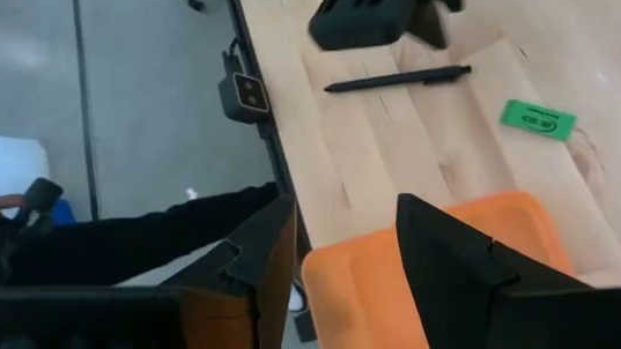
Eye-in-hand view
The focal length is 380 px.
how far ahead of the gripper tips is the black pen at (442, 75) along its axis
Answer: Counting only the direction the gripper points, the black pen at (442, 75) is ahead of the jaw tips by 0.229 meters.
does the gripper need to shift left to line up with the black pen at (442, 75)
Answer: nope
